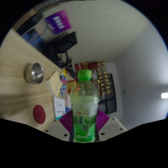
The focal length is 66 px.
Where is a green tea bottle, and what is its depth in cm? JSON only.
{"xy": [84, 105], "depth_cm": 9.7}
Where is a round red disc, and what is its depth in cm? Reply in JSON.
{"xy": [39, 114], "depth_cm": 21.4}
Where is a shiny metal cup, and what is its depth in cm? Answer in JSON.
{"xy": [34, 72], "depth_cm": 20.1}
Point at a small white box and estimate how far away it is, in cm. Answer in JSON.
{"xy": [59, 103], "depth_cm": 44.8}
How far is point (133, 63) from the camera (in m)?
1.95
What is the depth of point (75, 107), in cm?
10.2
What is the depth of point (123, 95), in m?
3.10
